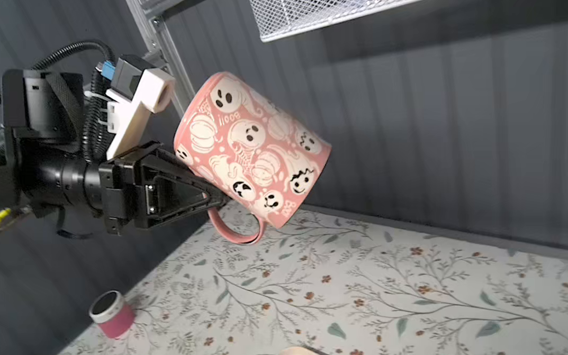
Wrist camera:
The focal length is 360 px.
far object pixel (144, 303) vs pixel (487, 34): pixel (144, 303)
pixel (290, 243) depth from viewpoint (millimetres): 688
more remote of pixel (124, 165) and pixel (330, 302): pixel (330, 302)
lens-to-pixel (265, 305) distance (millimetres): 575
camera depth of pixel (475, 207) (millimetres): 555
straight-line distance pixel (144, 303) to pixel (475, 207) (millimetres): 611
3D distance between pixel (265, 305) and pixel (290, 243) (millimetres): 144
